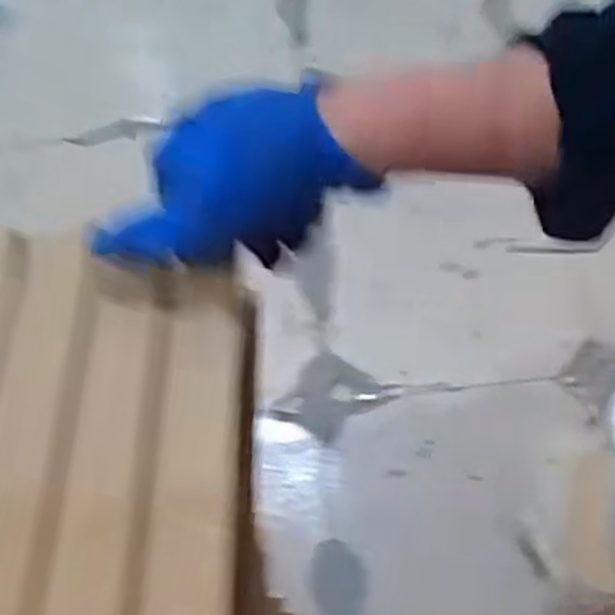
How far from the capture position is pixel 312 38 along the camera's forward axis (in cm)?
141.2

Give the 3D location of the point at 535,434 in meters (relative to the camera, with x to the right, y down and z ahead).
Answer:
(0.244, 0.136, 0.915)

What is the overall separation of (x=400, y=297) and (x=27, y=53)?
0.718 m

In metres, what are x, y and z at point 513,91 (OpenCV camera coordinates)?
(0.088, -0.090, 0.386)

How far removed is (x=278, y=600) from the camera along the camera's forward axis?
810 millimetres

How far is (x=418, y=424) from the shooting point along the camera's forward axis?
0.919 m

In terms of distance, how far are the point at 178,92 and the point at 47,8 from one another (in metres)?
0.230

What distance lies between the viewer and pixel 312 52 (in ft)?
4.601

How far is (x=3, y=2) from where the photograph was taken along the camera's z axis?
4.625 ft

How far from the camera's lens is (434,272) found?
1028 mm

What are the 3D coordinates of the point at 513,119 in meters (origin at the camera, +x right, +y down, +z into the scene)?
(0.090, -0.080, 0.393)

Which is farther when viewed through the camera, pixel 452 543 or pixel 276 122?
pixel 452 543

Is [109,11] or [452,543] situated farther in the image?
[109,11]

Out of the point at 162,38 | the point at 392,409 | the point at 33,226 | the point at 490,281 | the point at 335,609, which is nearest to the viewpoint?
the point at 335,609

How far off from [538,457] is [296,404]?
266mm

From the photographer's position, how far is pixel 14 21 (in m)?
1.392

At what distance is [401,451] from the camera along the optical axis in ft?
2.979

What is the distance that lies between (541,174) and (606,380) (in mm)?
603

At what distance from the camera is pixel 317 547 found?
84.7 centimetres

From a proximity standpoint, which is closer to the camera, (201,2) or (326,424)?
(326,424)

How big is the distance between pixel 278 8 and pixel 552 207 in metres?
1.063

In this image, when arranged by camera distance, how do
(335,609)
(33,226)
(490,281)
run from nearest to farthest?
(335,609)
(490,281)
(33,226)

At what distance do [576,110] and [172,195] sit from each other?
0.635 ft
